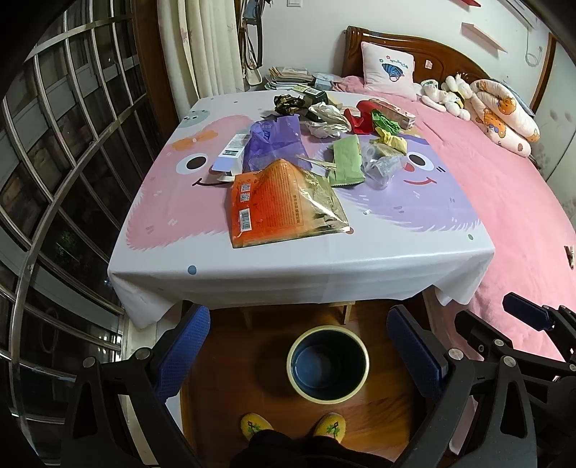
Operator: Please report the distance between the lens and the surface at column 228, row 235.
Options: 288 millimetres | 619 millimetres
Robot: 288 millimetres
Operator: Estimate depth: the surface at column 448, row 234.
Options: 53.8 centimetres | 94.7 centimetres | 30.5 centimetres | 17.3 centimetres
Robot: 30.5 centimetres
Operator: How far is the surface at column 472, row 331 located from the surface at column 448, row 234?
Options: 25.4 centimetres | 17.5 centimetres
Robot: 25.4 centimetres
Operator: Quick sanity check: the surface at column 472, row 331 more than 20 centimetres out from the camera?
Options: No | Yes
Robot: No
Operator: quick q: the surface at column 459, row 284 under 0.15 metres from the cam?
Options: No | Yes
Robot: No
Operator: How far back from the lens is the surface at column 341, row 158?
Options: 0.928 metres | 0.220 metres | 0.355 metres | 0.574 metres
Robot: 0.355 metres
